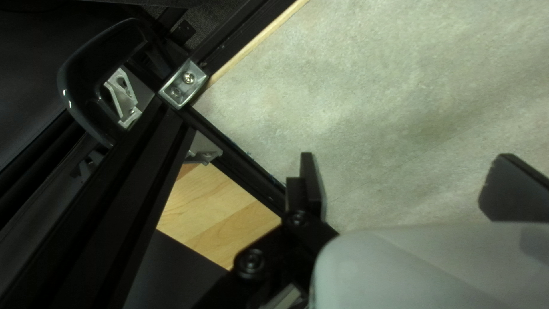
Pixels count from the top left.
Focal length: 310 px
In this image, is the metal bracket seen at 187,79 narrower than 1 cm?
A) No
B) Yes
A
Can u tell how long the metal bracket seen at 187,79 is
A) 3.4 cm
B) 6.8 cm
A
Checking: how far is the metal bracket seen at 187,79 from my camera right now?
A) 45.3 cm
B) 23.0 cm
C) 89.1 cm
D) 11.7 cm
B
